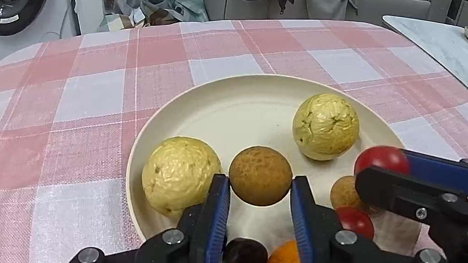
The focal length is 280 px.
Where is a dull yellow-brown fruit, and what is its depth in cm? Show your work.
Position in the image: (261, 175)
Edge pixels: (229, 176), (292, 176)
Span in pixels = 292 - 229 = 63 px
Actual span ≈ 2.8 cm
Depth = focal length × actual span / span in pixels = 280 × 2.8 / 63 = 12.4 cm
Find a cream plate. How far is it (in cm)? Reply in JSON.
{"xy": [233, 113], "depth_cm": 23.6}
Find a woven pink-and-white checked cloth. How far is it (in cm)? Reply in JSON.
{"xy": [32, 161], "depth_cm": 17.5}
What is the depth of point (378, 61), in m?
0.36
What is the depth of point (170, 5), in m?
1.39
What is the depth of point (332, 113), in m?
0.18
